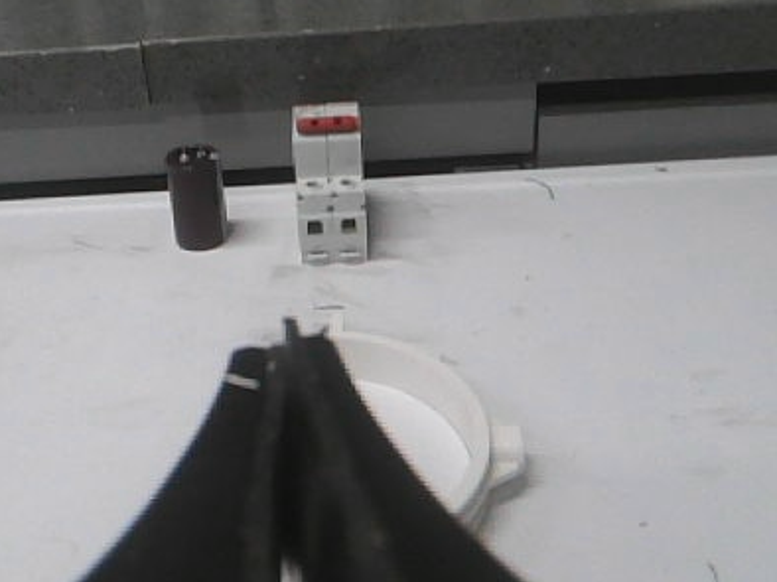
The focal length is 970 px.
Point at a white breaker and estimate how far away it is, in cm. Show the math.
Position in the image: (326, 129)
Edge pixels: (324, 105), (334, 261)
Size in pixels = √((334 - 324)² + (261 - 105)²) = 156 px
Real size ≈ 8.1 cm
Distance from the camera = focal length × real size / size in pixels = 970 × 8.1 / 156 = 50.4 cm
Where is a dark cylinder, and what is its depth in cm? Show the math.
Position in the image: (194, 174)
Edge pixels: (190, 147), (203, 249)
Size in pixels = √((203 - 190)² + (249 - 147)²) = 103 px
Real size ≈ 5.6 cm
Distance from the camera = focal length × real size / size in pixels = 970 × 5.6 / 103 = 52.7 cm
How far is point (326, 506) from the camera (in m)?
0.080
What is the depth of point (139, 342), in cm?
46.1
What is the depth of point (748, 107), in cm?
56.6
